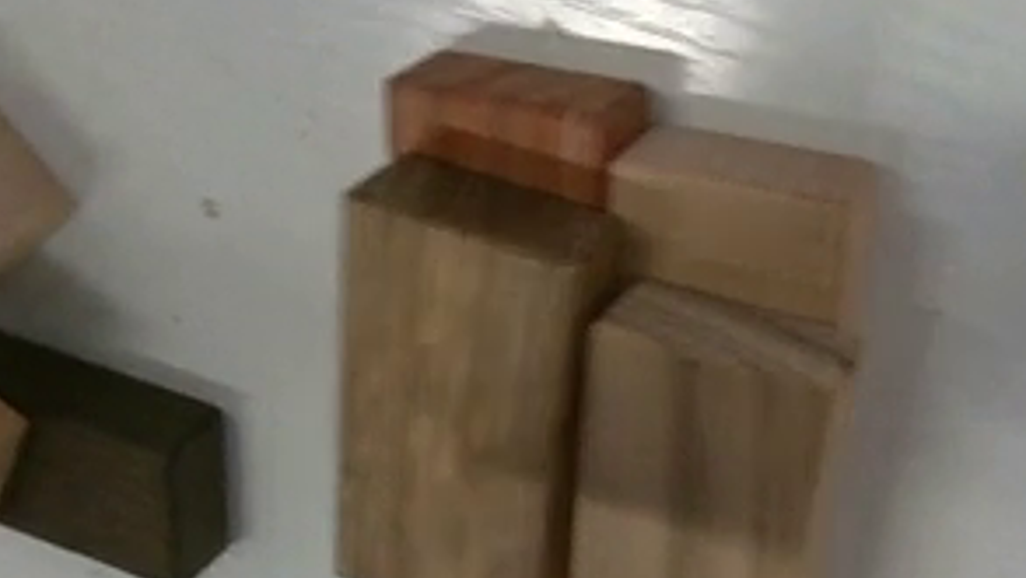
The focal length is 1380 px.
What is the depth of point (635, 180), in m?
0.162
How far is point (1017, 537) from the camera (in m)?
0.189
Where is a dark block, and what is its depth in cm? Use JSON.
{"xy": [120, 464], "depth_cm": 21.6}
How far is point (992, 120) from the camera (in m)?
0.161
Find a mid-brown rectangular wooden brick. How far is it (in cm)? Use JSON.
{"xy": [481, 274], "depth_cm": 15.9}
